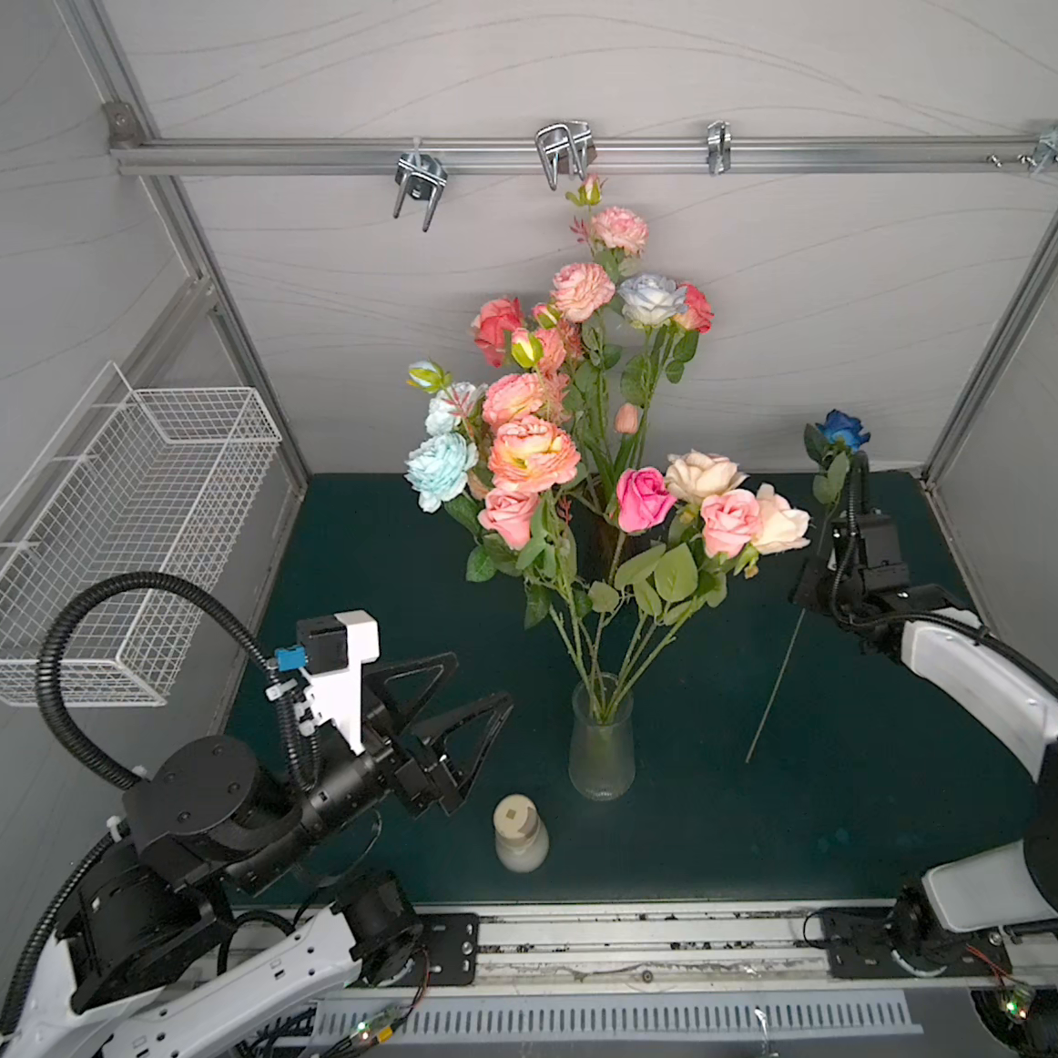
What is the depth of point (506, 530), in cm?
60.4
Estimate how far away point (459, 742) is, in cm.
45.1
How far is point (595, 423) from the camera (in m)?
0.896
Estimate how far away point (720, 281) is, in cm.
98.0
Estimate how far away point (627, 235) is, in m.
0.762
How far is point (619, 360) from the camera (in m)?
0.843
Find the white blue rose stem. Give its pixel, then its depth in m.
(649, 300), 0.774 m
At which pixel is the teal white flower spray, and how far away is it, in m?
(440, 470), 0.596 m
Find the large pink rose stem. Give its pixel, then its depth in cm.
(498, 319), 83.2 cm
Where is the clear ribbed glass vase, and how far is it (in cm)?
(601, 759), 82.5 cm
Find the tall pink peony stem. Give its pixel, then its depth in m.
(584, 293), 0.760 m
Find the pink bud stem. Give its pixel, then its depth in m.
(626, 421), 0.903 m
